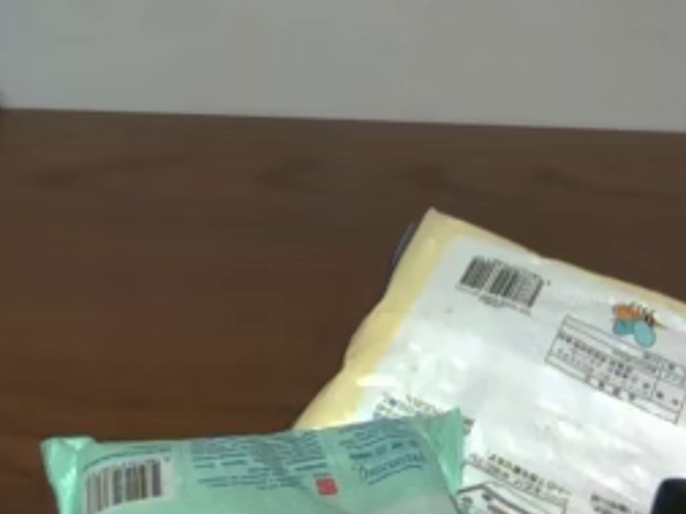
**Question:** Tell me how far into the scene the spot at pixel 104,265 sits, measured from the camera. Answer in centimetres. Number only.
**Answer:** 44.0

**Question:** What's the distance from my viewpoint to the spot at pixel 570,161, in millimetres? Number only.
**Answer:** 599

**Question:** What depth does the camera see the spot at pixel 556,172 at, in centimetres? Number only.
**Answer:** 58.4

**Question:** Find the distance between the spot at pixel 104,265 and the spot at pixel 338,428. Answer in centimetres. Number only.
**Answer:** 21.2

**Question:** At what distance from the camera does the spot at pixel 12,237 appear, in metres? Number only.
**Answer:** 0.454

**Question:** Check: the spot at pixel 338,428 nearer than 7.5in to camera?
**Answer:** no

